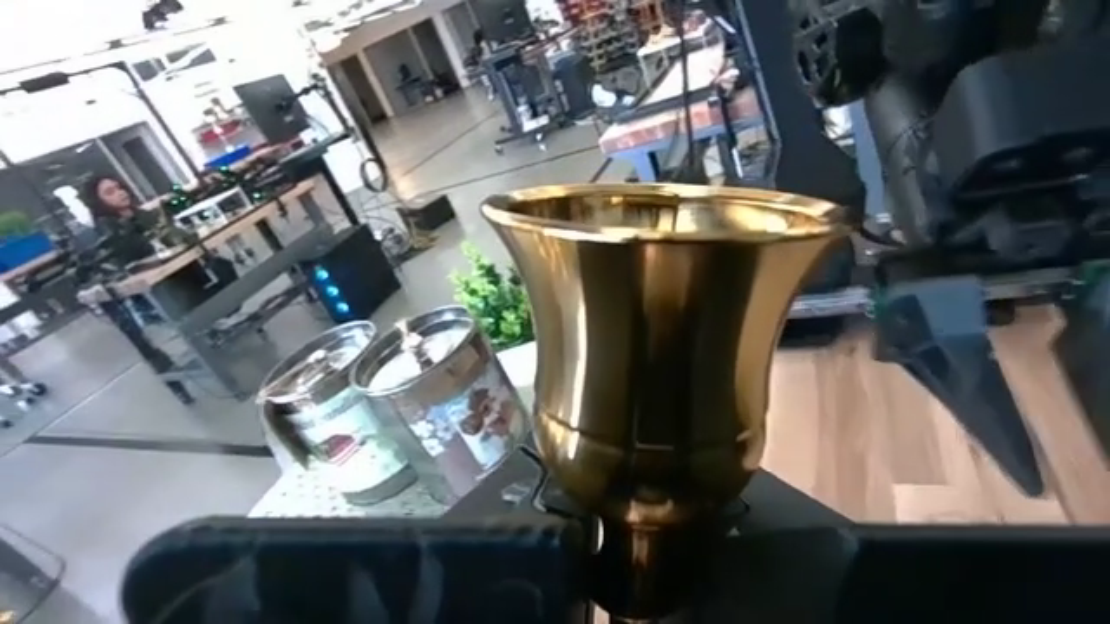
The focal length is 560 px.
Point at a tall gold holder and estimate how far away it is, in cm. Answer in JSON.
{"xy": [665, 267], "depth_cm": 5.8}
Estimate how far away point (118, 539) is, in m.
2.45
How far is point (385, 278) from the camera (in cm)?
372.1
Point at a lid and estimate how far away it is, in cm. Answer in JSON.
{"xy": [309, 373], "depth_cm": 33.4}
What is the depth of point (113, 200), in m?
3.64
